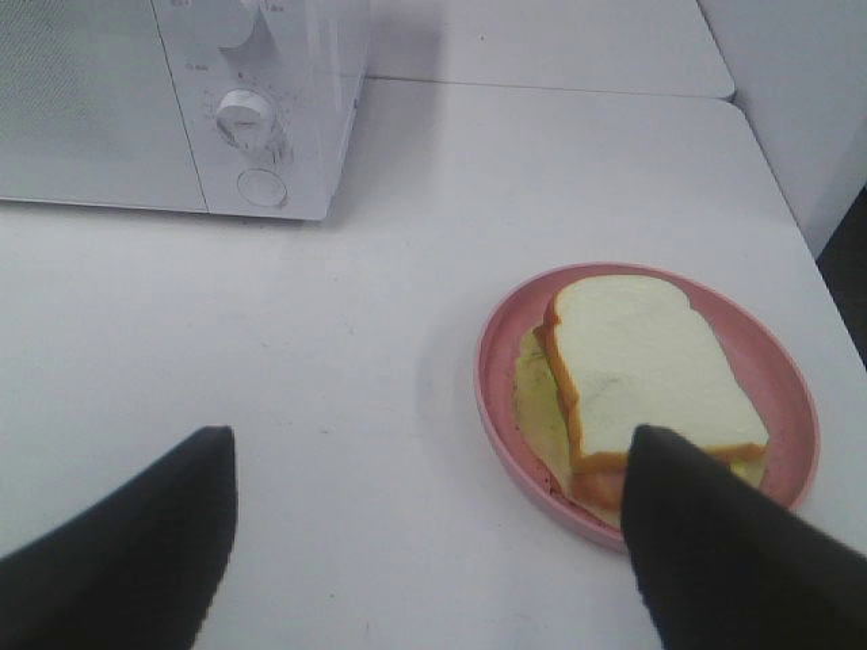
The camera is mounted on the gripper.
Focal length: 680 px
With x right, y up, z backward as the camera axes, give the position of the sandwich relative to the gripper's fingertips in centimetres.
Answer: [11.2, -0.2, -28.3]
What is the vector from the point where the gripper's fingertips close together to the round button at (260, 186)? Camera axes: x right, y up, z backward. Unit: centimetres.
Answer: [-12.9, 11.6, -38.7]
